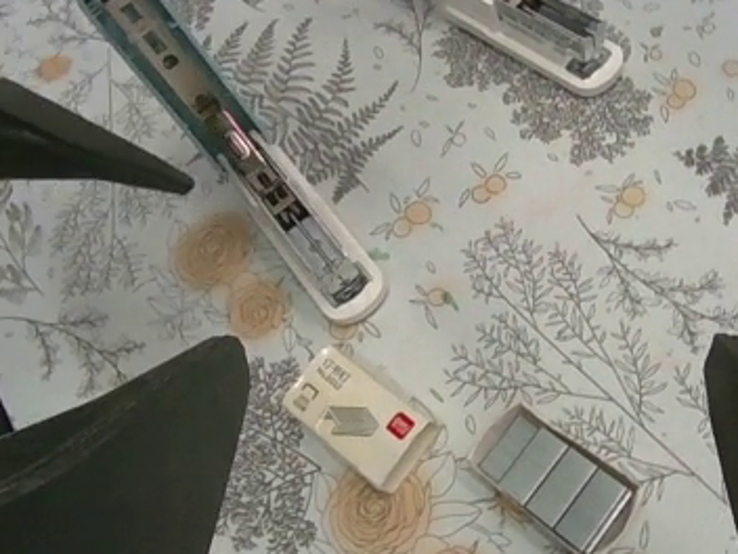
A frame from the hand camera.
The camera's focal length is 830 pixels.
camera-to-point <288, 204> distance:
361 millimetres
point <495, 124> depth estimate:
376 millimetres
point <112, 385> range from camera:
379 millimetres
camera depth of point <242, 40>:
450 millimetres
point <676, 137> observed depth:
344 millimetres
point <317, 299> depth estimate:
357 millimetres
estimated depth of point <554, 183>:
353 millimetres
